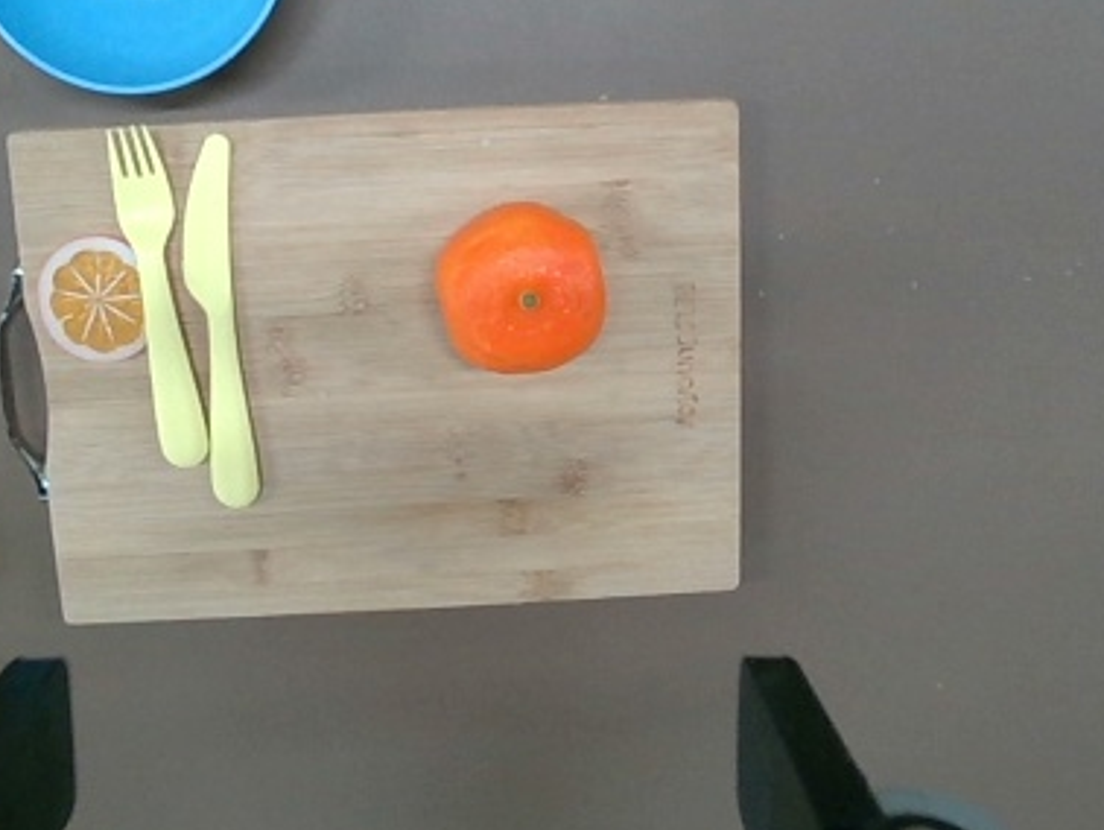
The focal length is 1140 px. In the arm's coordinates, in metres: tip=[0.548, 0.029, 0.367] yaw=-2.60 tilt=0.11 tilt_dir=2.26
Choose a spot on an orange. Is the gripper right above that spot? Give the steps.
Orange: pixel (518, 279)
Going straight down, the gripper lands at: (442, 248)
Error right in the picture ≈ 0.031 m
Error up in the picture ≈ -0.009 m
Picture right, in the arm's axes = (cos(yaw), sin(yaw)) = (cos(-2.60), sin(-2.60)) = (-0.857, -0.516)
Picture up, in the arm's axes = (-sin(yaw), cos(yaw)) = (0.516, -0.857)
Move = error right · picture right + error up · picture up = 0.031 · (-0.857, -0.516) + (-0.009) · (0.516, -0.857) = (-0.031, -0.008) m
Goal = tip + move = (0.548, 0.029) + (-0.031, -0.008) = (0.517, 0.021) m
Distance to move = √((-0.031)² + (-0.008)²) = 0.032 m
Lined up (within 0.02 m)? 0.032 ≥ 0.02, so no
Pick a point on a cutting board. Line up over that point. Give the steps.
Cutting board: pixel (427, 483)
Going straight down, the gripper lands at: (442, 248)
Error right in the picture ≈ -0.011 m
Error up in the picture ≈ -0.119 m
Picture right, in the arm's axes = (cos(yaw), sin(yaw)) = (cos(-2.60), sin(-2.60)) = (-0.857, -0.516)
Picture up, in the arm's axes = (-sin(yaw), cos(yaw)) = (0.516, -0.857)
Move = error right · picture right + error up · picture up = -0.011 · (-0.857, -0.516) + (-0.119) · (0.516, -0.857) = (-0.052, 0.108) m
Goal = tip + move = (0.548, 0.029) + (-0.052, 0.108) = (0.496, 0.137) m
Distance to move = √((-0.052)² + 0.108²) = 0.120 m
Already lined up (within 0.02 m)? 0.120 ≥ 0.02, so no
